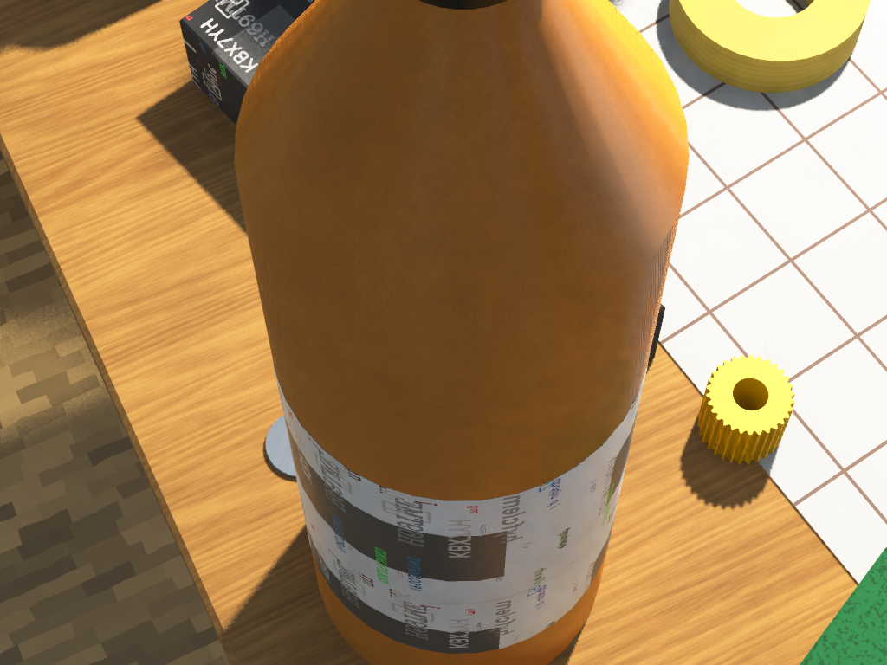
[request] What's the camera's distance to the gear seen at <745, 409> (millimetres)? Digits only.
[reply] 584
[request] From the gear seen at <745, 409>, how far is point <30, 576> (millimetres)? Digits only.
[reply] 857
[request] Work out how far point <749, 394> is from the camera's viewpoint. In millimetres, please. Digits only.
[reply] 574
[request] So how far away from us is point <757, 410> in this picture (millimetres)? Digits only.
[reply] 559
